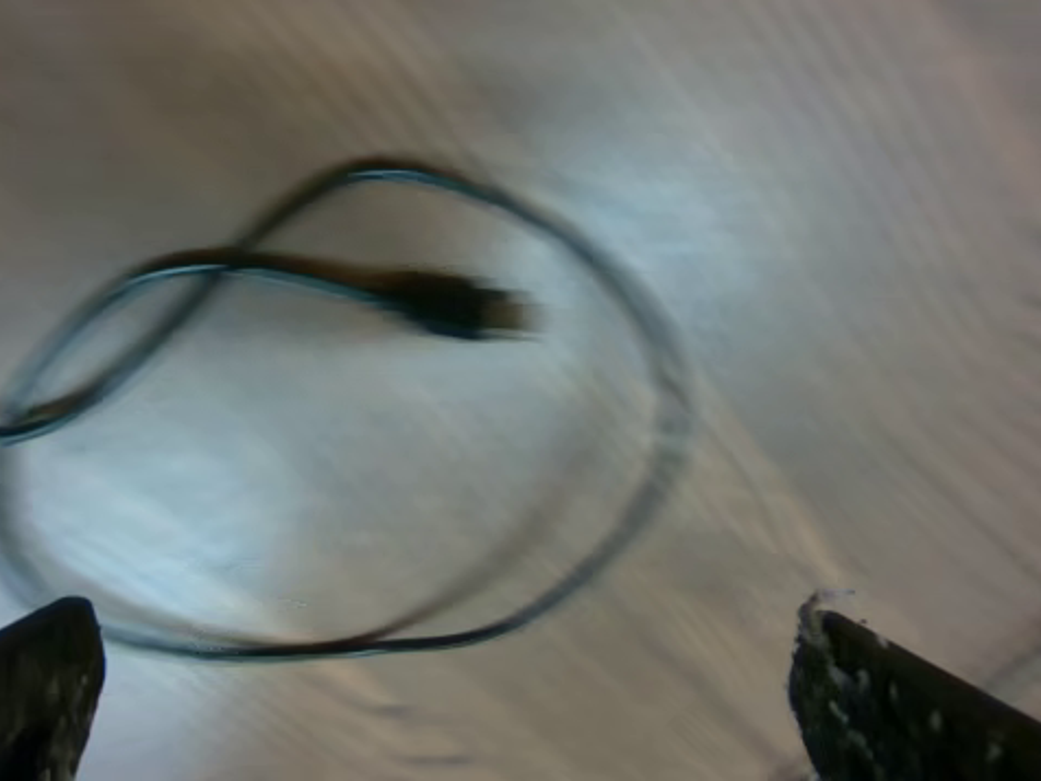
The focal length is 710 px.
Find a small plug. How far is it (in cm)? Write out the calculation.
Position in the image: (460, 309)
Opposite edges: (378, 295), (530, 317)
Size in the image = sqrt((530 - 378)^2 + (317 - 295)^2) = 154 px
Actual size: about 4.7 cm
Distance from the camera = focal length * actual size / size in the image = 710 * 4.7 / 154 = 21.7 cm
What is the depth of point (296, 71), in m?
0.189
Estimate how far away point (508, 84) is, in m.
0.195
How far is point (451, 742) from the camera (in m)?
0.283
